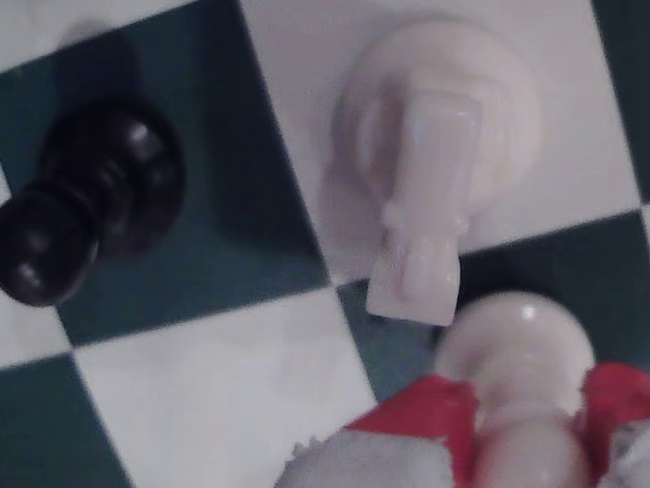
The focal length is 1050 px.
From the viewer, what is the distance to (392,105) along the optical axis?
0.10 m

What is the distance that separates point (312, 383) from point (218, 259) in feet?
0.06

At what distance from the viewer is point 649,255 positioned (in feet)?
0.39

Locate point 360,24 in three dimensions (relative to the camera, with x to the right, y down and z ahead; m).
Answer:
(0.004, -0.024, 0.113)

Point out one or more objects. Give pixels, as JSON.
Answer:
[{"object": "small cream-white pawn", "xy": [530, 404]}]

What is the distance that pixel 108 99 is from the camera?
0.12 metres

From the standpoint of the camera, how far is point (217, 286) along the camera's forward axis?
0.13 m

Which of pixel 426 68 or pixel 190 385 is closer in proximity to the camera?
pixel 426 68

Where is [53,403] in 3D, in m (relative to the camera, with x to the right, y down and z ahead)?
(-0.038, 0.022, 0.137)

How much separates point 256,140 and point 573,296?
4.1cm

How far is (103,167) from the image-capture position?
11.1cm

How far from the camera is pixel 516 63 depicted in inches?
4.23

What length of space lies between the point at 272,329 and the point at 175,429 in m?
0.02

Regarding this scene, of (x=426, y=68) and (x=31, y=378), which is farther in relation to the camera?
(x=31, y=378)

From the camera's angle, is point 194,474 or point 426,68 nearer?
point 426,68

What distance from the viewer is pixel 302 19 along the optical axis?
0.375 ft

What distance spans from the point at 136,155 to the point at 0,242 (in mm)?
23

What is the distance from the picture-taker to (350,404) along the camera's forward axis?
0.426 feet
